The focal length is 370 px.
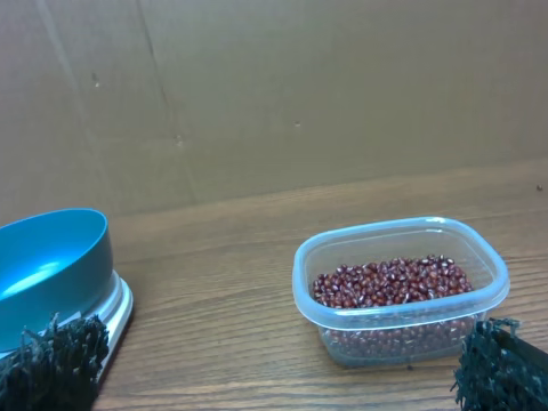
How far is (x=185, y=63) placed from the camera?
553 millimetres

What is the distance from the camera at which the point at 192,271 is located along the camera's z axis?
46.8 centimetres

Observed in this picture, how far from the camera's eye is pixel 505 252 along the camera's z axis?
38.9 cm

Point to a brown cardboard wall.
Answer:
(325,91)

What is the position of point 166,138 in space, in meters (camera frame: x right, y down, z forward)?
(-0.174, -0.108, 0.606)

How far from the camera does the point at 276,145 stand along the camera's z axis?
1.990ft

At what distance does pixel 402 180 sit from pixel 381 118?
0.11m

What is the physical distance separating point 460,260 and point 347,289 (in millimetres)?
104

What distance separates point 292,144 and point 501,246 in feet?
1.10

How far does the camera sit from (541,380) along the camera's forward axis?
66 millimetres

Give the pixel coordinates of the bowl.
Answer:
(18, 274)

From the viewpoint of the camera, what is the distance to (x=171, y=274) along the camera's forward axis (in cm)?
46.8

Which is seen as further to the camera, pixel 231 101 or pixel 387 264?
pixel 231 101

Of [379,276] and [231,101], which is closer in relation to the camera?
[379,276]

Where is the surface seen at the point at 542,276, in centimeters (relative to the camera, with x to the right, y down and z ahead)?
(26.1, 6.9, 34.8)

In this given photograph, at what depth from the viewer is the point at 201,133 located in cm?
60.0

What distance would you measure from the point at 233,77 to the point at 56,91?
27.6 centimetres

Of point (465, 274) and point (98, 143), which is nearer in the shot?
point (465, 274)

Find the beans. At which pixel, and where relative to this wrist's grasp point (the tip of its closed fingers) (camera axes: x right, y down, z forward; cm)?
(388, 280), offset (9.6, 3.1, 22.4)

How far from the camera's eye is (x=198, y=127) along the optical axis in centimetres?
59.6
